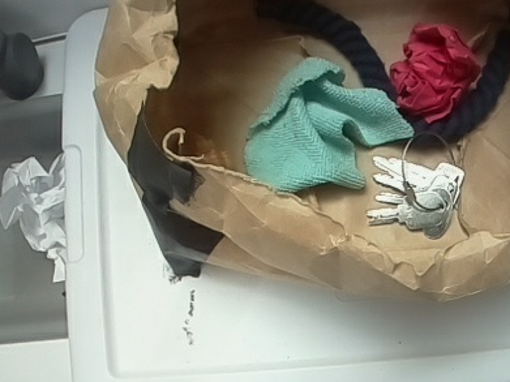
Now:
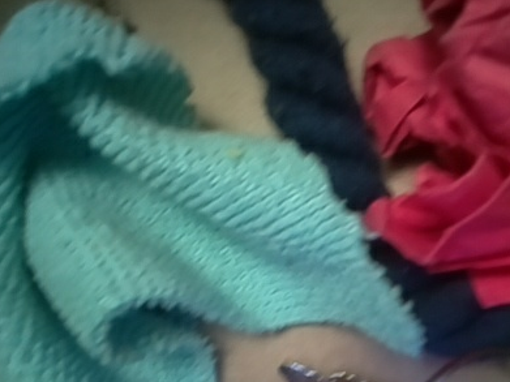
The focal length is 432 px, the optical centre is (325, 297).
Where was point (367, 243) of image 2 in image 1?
[397, 108]
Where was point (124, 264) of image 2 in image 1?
[338, 118]
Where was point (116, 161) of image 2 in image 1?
[333, 95]
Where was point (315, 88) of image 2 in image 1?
[378, 75]
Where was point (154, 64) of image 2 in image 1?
[341, 71]
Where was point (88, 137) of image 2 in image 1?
[325, 90]
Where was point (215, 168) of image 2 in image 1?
[359, 94]
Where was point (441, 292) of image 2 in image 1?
[417, 121]
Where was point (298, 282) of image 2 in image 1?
[377, 129]
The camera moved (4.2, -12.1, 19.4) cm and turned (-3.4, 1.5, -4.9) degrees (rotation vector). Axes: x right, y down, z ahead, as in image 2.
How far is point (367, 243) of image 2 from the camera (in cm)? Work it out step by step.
Same point in image 1: (397, 108)
Lens distortion: small
Without the rotation = (397, 108) rotated by (3.4, -1.5, 4.9) degrees = (405, 84)
Parallax in y = 84 - 243 = -159 px
Pixels from centre = 84 - 297 = -213 px
Depth = (focal length * move down - pixels from centre * move ahead) / parallax = (432 * (-12.1) - (-213) * 19.4) / (-159) = (-5227.2 - (-4132.2)) / (-159) = -1095 / (-159) = 6.9 cm
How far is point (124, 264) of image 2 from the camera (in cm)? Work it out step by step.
Same point in image 1: (338, 118)
Lens distortion: small
Without the rotation = (338, 118) rotated by (3.4, -1.5, 4.9) degrees = (344, 89)
Parallax in x = 344 - 124 = 220 px
Pixels from centre = 344 - 325 = 19 px
Depth = (focal length * move right - pixels from centre * move ahead) / parallax = (432 * 4.2 - 19 * 19.4) / 220 = (1814.4 - 368.6) / 220 = 1445.8 / 220 = 6.6 cm
